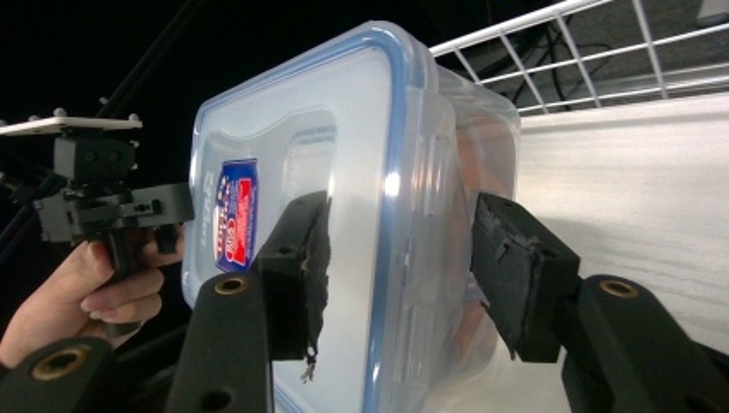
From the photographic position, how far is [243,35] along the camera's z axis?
99.6cm

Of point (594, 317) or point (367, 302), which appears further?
point (367, 302)

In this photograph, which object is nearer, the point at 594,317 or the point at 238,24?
the point at 594,317

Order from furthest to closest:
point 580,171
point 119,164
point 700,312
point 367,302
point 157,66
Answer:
point 157,66 > point 580,171 > point 119,164 > point 700,312 > point 367,302

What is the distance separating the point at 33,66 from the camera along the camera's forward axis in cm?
79.5

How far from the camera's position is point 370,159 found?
0.10 m

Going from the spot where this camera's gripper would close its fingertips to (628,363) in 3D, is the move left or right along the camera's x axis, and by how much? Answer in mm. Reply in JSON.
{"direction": "right", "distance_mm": 27}

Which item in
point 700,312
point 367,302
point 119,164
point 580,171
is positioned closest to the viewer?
point 367,302

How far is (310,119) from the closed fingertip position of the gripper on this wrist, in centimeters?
6.9

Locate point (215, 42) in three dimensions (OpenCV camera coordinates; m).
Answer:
(-0.384, -0.425, 0.965)

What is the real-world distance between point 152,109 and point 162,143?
86 millimetres

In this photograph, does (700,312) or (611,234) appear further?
(611,234)

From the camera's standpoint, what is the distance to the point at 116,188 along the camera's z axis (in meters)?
0.29

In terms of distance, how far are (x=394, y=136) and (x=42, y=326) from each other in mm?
325

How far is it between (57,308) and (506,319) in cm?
32.1

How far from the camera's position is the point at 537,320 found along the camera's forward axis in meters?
0.07

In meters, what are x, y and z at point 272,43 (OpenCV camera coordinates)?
(-0.256, -0.454, 1.043)

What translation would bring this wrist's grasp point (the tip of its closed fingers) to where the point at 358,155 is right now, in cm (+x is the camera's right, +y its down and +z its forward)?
(-1.0, -2.1, -0.2)

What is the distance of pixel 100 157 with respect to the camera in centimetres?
28.7

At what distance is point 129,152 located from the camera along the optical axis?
308 millimetres

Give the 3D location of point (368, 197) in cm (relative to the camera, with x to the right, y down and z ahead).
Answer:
(0.1, -0.2, 9.9)

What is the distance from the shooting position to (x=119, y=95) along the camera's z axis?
0.88m

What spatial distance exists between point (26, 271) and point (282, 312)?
3.894 feet

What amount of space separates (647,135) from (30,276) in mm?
1261

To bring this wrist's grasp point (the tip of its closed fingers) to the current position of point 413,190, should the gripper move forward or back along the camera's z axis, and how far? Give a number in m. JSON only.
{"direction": "back", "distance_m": 0.021}

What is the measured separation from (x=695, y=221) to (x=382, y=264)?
1.056 feet

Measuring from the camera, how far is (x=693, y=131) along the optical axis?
0.32 m
